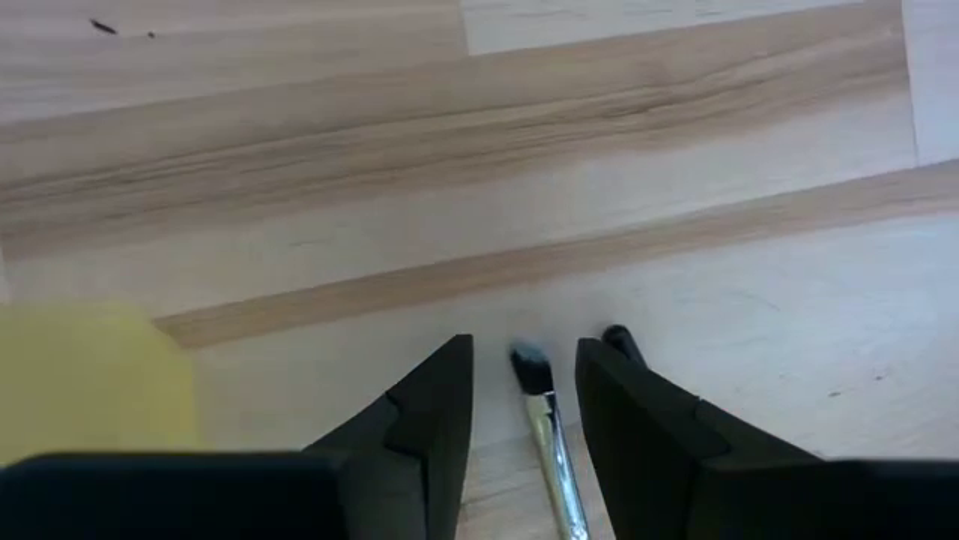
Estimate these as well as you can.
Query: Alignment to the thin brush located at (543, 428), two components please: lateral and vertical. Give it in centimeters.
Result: 0.4 centimetres right and 1.9 centimetres down
